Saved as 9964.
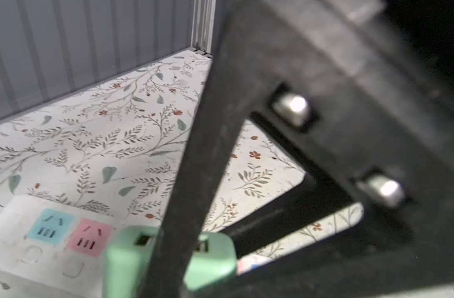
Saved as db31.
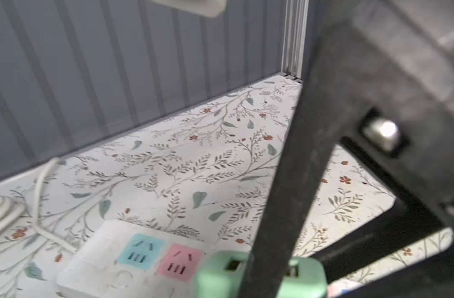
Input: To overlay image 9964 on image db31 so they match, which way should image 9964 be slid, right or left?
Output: right
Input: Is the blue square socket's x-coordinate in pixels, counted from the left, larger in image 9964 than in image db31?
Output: no
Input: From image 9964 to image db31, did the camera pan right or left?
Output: left
